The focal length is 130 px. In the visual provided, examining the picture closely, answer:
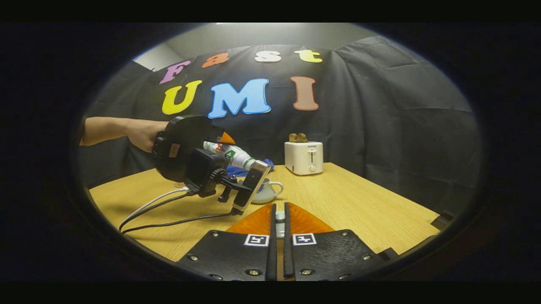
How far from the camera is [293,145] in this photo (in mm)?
514

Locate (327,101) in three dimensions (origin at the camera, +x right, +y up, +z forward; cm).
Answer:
(33.2, 40.7, 60.9)

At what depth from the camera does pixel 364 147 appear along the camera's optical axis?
59.2cm

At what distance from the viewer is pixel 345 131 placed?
2.031 ft

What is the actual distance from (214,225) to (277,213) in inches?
6.42

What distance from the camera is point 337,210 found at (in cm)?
23.1

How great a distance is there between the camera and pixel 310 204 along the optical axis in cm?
27.4

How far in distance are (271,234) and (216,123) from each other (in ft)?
2.290

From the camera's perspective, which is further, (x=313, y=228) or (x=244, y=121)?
(x=244, y=121)

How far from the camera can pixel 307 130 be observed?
0.662 metres

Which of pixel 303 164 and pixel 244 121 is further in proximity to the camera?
pixel 244 121

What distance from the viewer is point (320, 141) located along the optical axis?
2.230ft

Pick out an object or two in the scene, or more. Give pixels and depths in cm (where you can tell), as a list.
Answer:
- tilted bottle [232,154]
- teapot lid [279,218]: 10.8 cm
- white toaster [303,157]: 49.3 cm

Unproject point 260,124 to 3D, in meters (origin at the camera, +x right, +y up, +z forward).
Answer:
(-0.056, 0.225, 0.646)

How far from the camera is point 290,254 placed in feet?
0.175

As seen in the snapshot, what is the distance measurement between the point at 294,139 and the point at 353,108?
17.73 inches

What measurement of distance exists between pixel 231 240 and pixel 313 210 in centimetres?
22.8

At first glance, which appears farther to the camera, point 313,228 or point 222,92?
point 222,92
